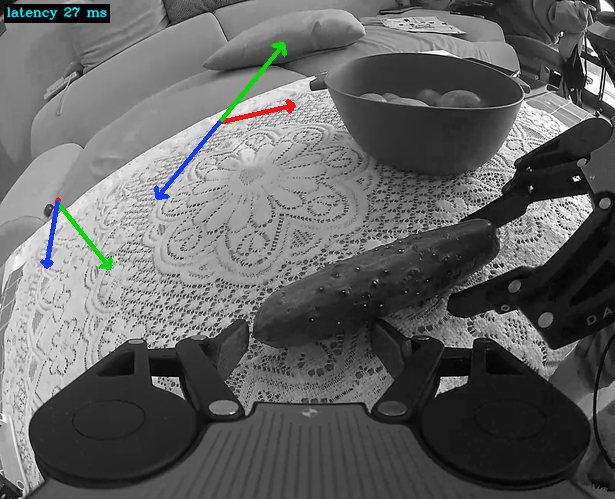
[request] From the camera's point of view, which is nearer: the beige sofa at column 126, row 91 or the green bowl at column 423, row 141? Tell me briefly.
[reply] Going with the green bowl.
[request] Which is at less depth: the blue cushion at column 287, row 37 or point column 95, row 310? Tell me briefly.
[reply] Should be point column 95, row 310.
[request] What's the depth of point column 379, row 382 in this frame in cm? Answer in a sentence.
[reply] It's roughly 14.3 centimeters from the lens.
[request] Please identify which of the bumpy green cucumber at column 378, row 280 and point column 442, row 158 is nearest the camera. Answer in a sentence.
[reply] The bumpy green cucumber at column 378, row 280 is closer.
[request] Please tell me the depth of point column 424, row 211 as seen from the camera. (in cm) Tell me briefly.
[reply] About 21.6 centimeters.
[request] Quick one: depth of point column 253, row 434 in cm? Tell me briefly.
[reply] About 4.9 centimeters from the camera.
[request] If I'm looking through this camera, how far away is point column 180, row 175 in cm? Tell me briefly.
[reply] 34.2 centimeters.
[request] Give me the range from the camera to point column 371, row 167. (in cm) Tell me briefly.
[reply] 26.4 centimeters.
